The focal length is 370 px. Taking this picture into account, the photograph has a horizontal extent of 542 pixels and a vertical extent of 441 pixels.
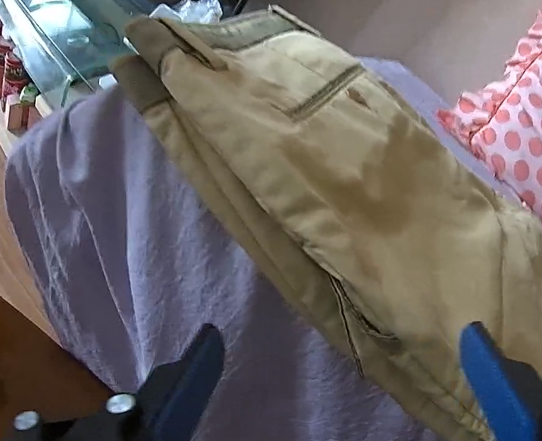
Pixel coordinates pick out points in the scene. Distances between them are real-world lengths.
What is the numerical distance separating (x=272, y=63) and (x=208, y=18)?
483 mm

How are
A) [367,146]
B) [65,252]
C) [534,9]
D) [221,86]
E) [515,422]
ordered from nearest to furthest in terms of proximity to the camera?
[515,422] → [221,86] → [367,146] → [65,252] → [534,9]

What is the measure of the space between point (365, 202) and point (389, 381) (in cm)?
8.1

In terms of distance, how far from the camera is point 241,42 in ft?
0.70

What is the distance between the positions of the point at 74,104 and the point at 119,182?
0.212 ft

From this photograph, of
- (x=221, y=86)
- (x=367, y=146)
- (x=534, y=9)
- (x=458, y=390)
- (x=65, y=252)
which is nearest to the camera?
(x=458, y=390)

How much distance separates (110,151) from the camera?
189 mm

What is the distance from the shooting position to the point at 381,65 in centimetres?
48.9

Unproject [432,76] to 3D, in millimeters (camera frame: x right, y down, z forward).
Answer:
(310, -294, 639)

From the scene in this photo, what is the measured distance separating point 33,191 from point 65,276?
0.07m

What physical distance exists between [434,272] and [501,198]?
209 millimetres

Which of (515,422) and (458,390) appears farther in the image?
(458,390)

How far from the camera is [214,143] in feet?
0.48

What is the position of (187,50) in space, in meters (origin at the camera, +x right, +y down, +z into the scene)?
(-0.044, -0.082, 0.162)

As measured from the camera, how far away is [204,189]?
0.497ft

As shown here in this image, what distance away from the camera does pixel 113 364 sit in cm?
30.9

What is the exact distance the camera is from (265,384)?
19.7 centimetres

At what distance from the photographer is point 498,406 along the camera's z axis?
0.07 m

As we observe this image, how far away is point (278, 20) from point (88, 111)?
0.530 ft

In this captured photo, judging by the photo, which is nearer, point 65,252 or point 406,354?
point 406,354

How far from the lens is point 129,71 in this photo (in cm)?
16.1

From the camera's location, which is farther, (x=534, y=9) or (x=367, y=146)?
(x=534, y=9)

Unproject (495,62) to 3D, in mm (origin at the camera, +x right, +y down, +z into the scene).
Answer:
(415, -314, 558)
